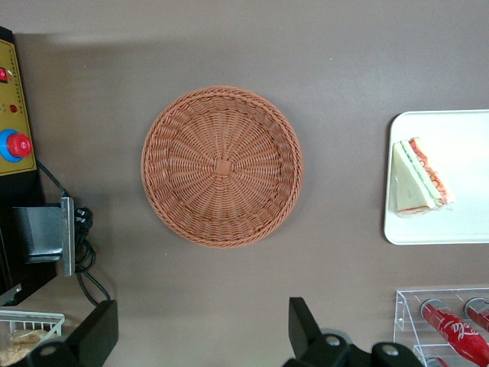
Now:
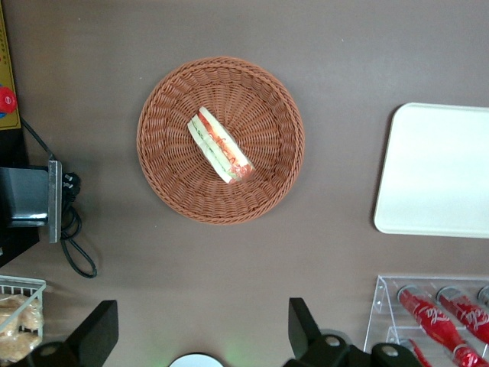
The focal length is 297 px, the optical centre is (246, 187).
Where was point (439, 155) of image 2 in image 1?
[444, 161]
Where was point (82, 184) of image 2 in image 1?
[94, 218]
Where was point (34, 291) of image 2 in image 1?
[53, 326]
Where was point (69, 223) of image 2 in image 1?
[83, 256]
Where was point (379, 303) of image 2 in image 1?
[401, 319]
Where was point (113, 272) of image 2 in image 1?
[127, 302]
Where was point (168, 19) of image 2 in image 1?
[164, 57]
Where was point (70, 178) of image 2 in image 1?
[82, 213]
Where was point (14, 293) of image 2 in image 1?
[35, 328]
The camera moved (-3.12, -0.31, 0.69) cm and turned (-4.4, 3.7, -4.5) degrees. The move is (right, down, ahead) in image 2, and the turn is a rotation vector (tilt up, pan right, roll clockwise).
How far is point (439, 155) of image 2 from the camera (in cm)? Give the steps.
In image 1: (444, 161)
Lens distortion: small
With the camera's turn undone = (444, 161) rotated by (4.4, -3.7, 4.5) degrees = (421, 154)
Shift in x = 421 - 439 = -18 px
Pixels from centre = 421 - 246 = 175 px
Depth = (focal length * move right - pixels from centre * move ahead) / shift = (297 * (-3.12) - 175 * 0.69) / (-18) = (-926.64 - 120.75) / (-18) = -1047.39 / (-18) = 58.2 cm
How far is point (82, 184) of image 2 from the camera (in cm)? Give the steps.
In image 1: (94, 218)
Lens distortion: small
With the camera's turn undone = (94, 218) rotated by (4.4, -3.7, 4.5) degrees = (68, 183)
Shift in x = 68 - 82 = -14 px
Pixels from centre = 68 - 246 = -178 px
Depth = (focal length * move right - pixels from centre * move ahead) / shift = (297 * (-3.12) - (-178) * 0.69) / (-14) = (-926.64 - (-122.82)) / (-14) = -803.82 / (-14) = 57.4 cm
